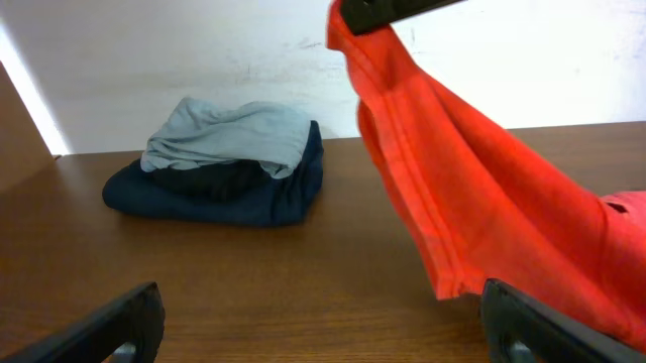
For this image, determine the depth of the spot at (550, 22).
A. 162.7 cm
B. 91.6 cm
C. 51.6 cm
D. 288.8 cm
C
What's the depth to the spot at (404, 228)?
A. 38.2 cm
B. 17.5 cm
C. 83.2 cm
A
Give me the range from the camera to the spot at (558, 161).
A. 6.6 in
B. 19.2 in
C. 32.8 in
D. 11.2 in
B
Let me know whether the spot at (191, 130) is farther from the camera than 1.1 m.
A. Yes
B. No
B
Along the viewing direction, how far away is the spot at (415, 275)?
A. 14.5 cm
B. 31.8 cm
B
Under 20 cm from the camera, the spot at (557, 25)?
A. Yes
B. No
B
